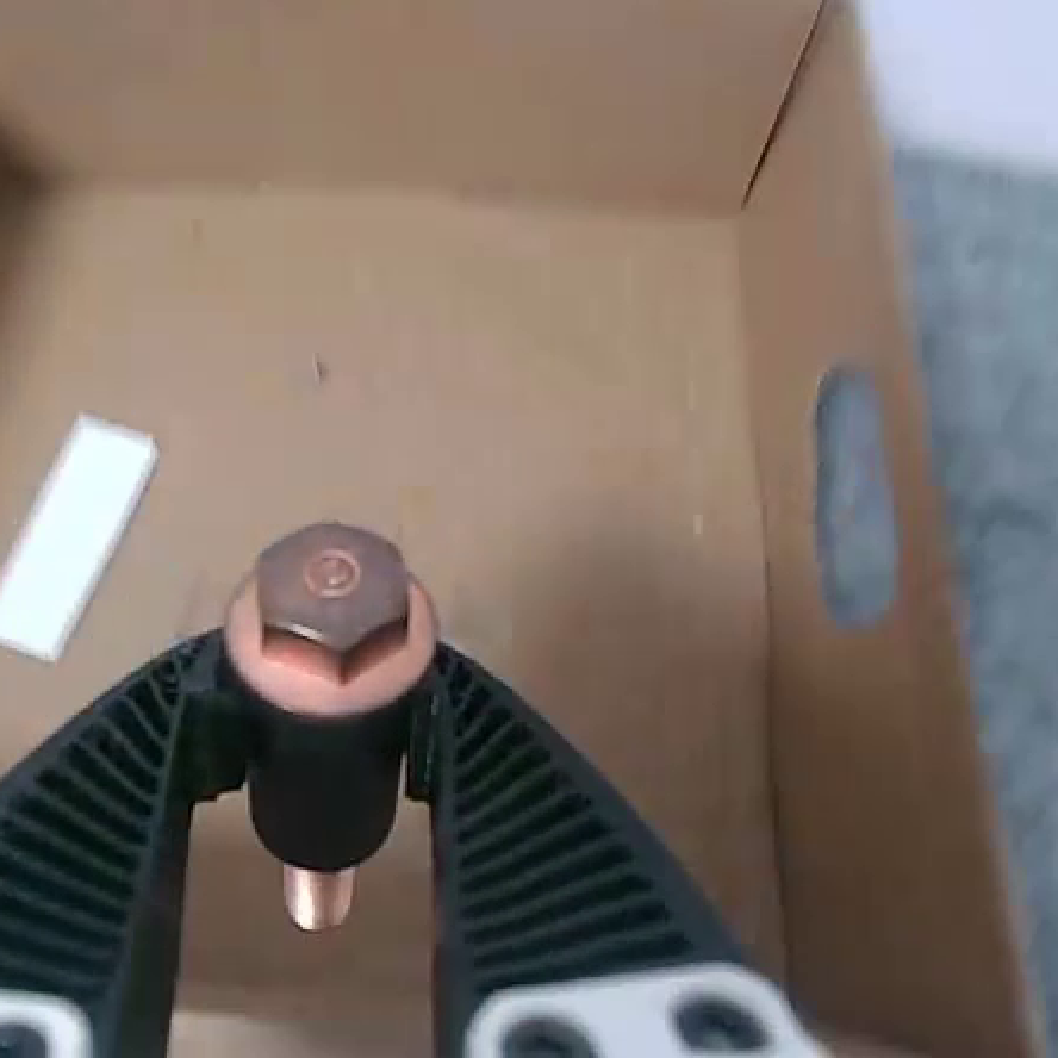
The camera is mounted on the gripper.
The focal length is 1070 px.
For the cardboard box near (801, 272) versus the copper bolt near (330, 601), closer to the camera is the copper bolt.
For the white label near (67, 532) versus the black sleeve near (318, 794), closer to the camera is the black sleeve.
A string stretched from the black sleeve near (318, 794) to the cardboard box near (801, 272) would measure 15.3 cm.
